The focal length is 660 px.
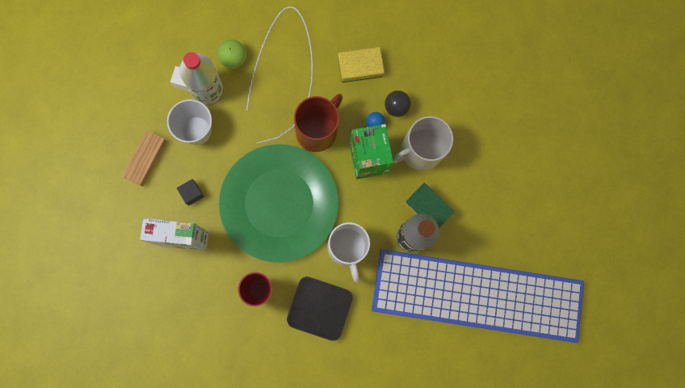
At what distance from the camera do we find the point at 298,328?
4.415 ft

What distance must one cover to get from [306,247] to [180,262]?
10.37 inches

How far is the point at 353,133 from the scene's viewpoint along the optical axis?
130.6 centimetres

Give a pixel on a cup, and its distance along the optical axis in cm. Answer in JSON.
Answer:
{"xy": [190, 122], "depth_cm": 141.6}

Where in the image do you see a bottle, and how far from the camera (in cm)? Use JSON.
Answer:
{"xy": [201, 78], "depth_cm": 128.1}

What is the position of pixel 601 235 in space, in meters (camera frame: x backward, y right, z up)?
(-1.420, 0.556, -0.089)

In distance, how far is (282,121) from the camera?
1429mm

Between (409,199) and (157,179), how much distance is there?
0.531 m

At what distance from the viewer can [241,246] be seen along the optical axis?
1371 millimetres

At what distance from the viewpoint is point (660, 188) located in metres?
1.441

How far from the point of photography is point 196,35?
57.08 inches

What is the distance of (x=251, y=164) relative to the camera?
1.400m

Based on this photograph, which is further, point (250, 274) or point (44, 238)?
point (44, 238)

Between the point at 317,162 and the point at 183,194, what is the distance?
0.936ft

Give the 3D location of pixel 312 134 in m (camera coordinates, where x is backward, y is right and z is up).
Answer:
(-1.423, -0.065, 0.128)

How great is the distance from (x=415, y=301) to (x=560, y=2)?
2.456 feet

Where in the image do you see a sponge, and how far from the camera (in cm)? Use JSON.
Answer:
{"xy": [361, 65], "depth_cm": 142.5}

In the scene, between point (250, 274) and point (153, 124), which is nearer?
point (250, 274)

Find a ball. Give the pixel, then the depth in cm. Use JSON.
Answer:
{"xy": [375, 119], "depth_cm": 139.7}

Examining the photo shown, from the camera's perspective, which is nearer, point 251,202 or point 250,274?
point 250,274

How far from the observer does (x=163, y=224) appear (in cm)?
121.4
